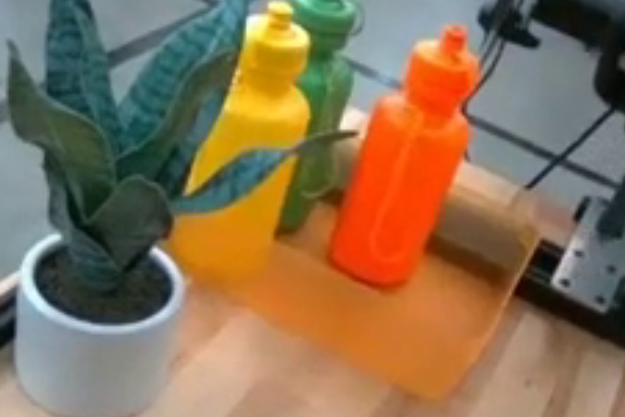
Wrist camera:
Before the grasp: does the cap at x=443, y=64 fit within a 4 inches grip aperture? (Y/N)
Y
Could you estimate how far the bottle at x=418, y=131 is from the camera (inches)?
24.4 inches
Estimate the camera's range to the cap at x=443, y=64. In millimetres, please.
598 millimetres
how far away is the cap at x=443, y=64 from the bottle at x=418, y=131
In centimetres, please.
4.7 centimetres
